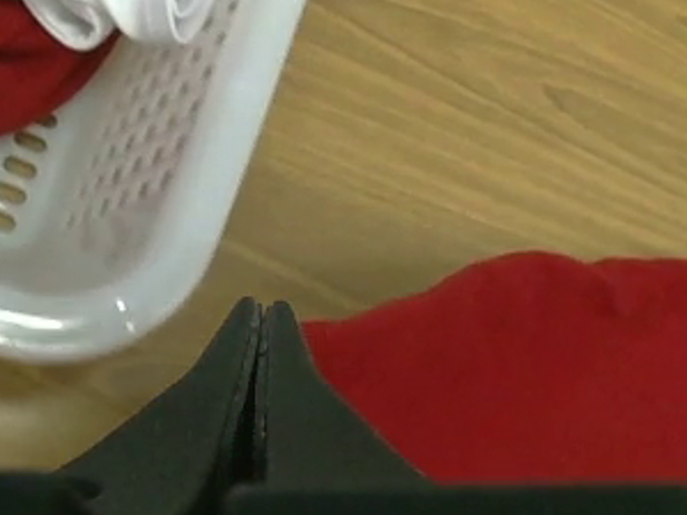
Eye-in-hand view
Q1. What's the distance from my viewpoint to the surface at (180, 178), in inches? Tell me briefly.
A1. The distance from the camera to the surface at (180, 178) is 8.2 inches.

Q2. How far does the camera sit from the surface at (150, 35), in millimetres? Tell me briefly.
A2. The surface at (150, 35) appears at a camera distance of 253 millimetres.

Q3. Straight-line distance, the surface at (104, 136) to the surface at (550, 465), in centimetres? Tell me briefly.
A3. Measured in 3D, the distance from the surface at (104, 136) to the surface at (550, 465) is 20.1 centimetres.

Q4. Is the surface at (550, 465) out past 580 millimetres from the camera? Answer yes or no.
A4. No

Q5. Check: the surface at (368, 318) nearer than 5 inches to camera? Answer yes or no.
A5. No

